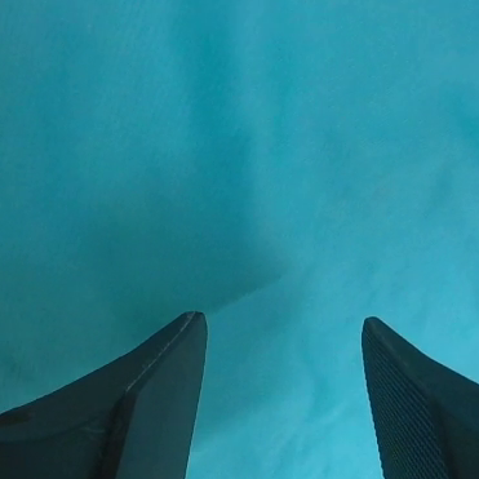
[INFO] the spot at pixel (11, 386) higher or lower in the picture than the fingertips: lower
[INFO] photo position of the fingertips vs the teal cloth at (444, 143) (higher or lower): lower
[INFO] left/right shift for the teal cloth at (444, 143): right: 6 centimeters
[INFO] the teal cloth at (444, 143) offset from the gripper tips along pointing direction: 7 centimeters
